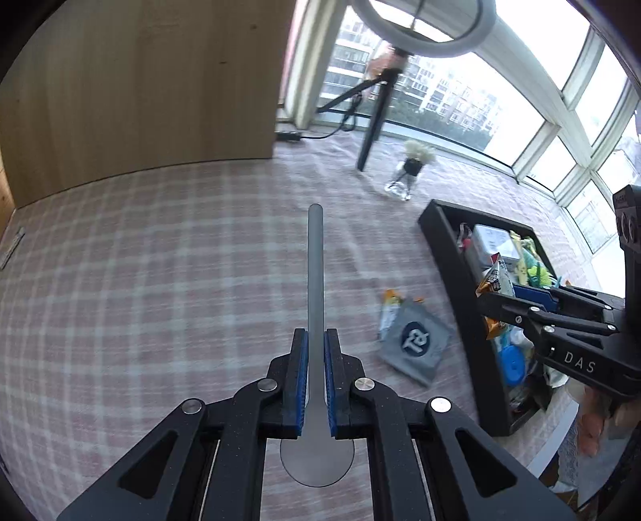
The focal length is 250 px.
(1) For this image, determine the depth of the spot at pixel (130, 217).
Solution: The depth is 9.1 in.
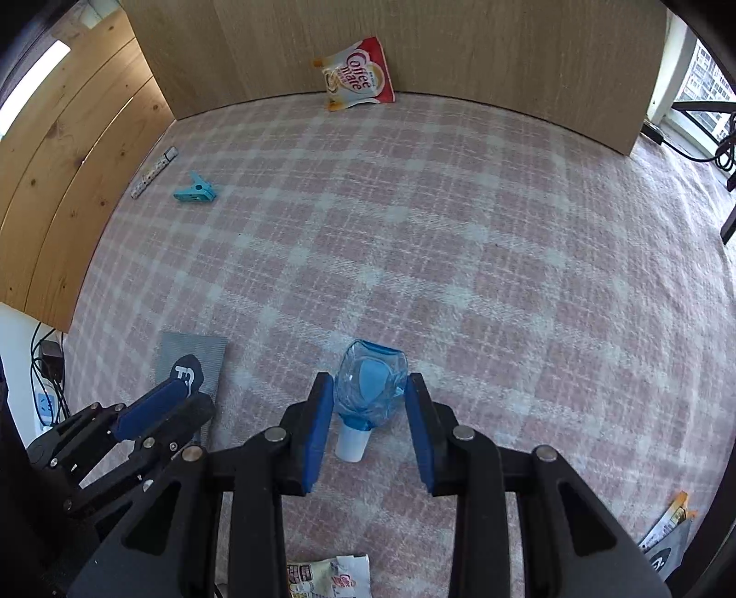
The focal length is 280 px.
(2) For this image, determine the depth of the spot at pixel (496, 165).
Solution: The depth is 5.9 in.
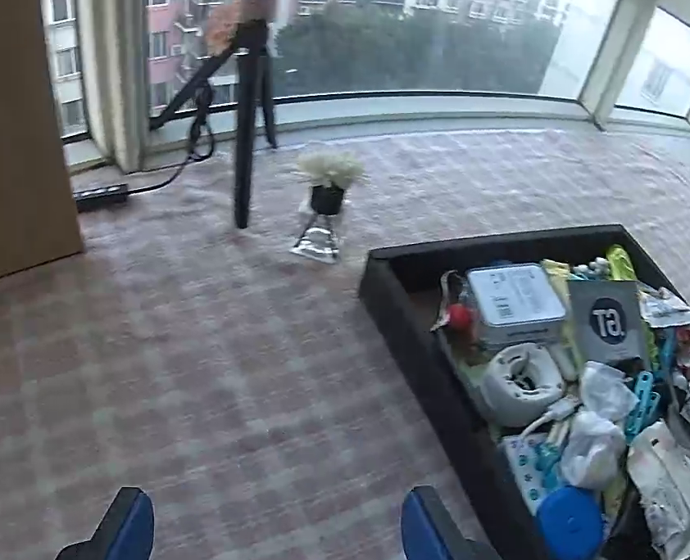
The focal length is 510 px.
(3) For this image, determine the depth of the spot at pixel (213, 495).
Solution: The depth is 10.8 in.
